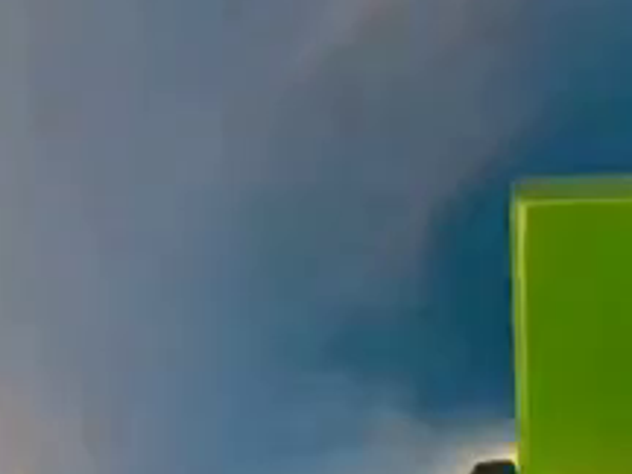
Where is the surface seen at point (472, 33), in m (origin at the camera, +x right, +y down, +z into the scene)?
(0.019, -0.025, 0.118)

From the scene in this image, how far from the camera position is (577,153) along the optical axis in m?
0.117

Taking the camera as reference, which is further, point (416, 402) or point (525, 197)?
point (416, 402)

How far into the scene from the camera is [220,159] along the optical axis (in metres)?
0.129

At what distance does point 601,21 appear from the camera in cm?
11.3

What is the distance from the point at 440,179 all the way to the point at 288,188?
0.020 meters

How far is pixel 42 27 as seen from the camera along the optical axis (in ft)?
0.441

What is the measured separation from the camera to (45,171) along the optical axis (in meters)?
0.137

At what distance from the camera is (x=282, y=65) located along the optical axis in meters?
0.125

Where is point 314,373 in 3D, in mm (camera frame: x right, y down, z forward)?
(0, 19, 132)

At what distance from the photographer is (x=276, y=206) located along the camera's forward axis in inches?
5.07

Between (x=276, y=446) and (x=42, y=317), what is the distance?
3.6cm

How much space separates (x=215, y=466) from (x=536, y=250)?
0.221 ft

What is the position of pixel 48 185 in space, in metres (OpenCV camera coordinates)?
(-0.034, -0.006, 0.137)

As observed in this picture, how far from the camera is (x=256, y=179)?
12.9 centimetres

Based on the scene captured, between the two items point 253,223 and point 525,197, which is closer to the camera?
point 525,197

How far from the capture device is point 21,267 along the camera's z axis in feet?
0.459

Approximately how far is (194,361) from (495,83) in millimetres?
55

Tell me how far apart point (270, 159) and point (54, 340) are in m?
0.040

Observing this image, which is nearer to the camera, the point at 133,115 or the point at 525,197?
the point at 525,197

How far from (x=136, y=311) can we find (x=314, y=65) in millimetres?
41
